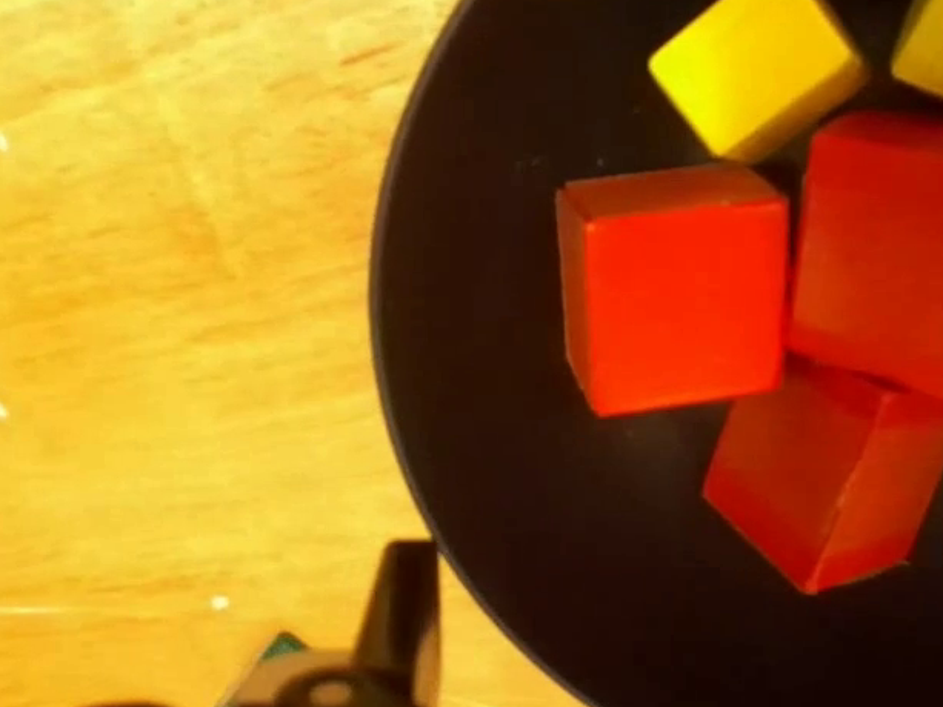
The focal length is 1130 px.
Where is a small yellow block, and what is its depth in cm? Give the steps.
Location: (756, 68)
Endpoints: (686, 121), (830, 13)
Span in pixels = √((830 − 686)² + (121 − 13)²) = 180 px
True span ≈ 2.7 cm
Distance = focal length × true span / span in pixels = 1130 × 2.7 / 180 = 16.9 cm
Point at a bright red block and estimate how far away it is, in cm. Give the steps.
Location: (831, 455)
Endpoints: (727, 421), (928, 506)
Span in pixels = √((928 − 727)² + (506 − 421)²) = 218 px
True span ≈ 4.1 cm
Distance = focal length × true span / span in pixels = 1130 × 4.1 / 218 = 21.3 cm
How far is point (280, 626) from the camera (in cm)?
31.1
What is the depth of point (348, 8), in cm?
22.4
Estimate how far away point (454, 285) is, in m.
0.188
